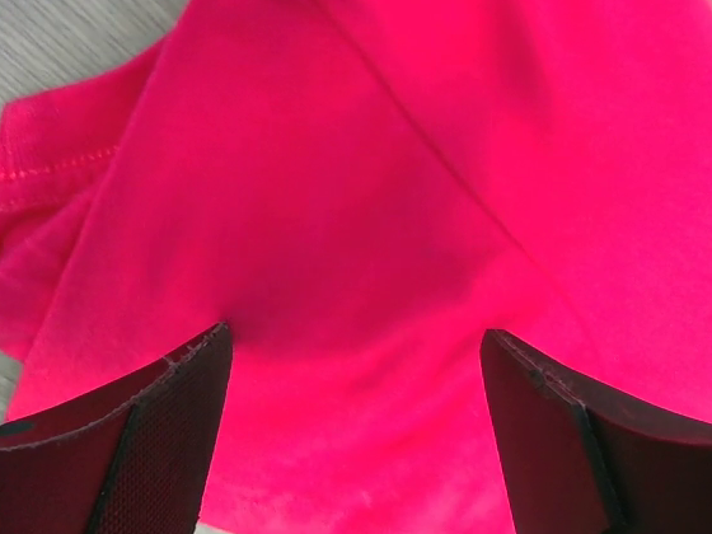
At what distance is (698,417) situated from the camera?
200 millimetres

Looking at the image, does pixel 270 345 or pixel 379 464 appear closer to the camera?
pixel 270 345

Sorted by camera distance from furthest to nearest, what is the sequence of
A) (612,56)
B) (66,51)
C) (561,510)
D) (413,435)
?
(413,435)
(612,56)
(66,51)
(561,510)

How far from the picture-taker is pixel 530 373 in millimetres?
107

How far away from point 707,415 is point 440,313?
13.3 cm

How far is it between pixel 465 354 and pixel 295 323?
0.060 meters

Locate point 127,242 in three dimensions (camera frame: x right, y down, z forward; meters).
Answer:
(-0.064, -0.007, 0.141)

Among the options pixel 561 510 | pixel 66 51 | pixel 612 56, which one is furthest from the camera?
pixel 612 56

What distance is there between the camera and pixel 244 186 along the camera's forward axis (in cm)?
14.4

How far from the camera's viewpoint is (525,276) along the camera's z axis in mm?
167

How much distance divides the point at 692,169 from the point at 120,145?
178 mm

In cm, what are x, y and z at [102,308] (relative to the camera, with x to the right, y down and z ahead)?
(-7.3, 1.2, 14.5)

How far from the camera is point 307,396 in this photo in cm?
16.5

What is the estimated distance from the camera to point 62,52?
0.128m

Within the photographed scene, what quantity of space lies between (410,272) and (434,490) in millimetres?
92

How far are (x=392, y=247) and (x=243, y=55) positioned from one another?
69 millimetres

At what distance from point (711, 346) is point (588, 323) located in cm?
5.9

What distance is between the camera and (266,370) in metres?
0.161

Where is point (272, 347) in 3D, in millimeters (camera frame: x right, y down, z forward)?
(-26, 26, 159)

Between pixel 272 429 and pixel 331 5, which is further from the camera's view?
pixel 272 429

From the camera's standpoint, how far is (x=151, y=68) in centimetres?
13.2

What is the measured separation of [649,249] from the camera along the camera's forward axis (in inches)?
6.72

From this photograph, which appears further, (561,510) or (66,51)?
(66,51)
